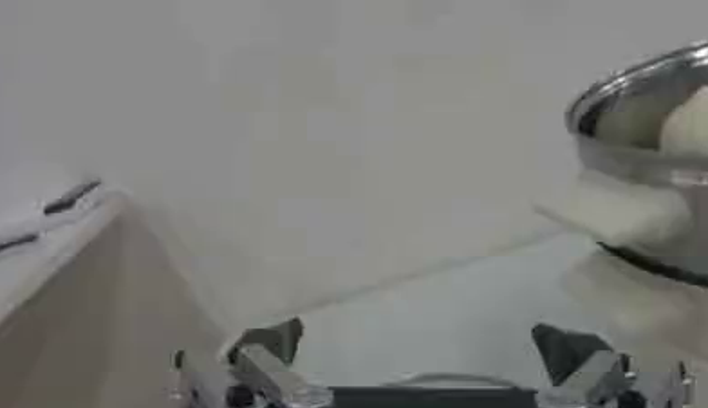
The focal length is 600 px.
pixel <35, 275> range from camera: 54 cm.
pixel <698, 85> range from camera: 46 cm.
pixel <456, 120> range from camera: 68 cm.
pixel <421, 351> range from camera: 60 cm.
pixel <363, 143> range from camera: 70 cm.
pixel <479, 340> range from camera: 58 cm.
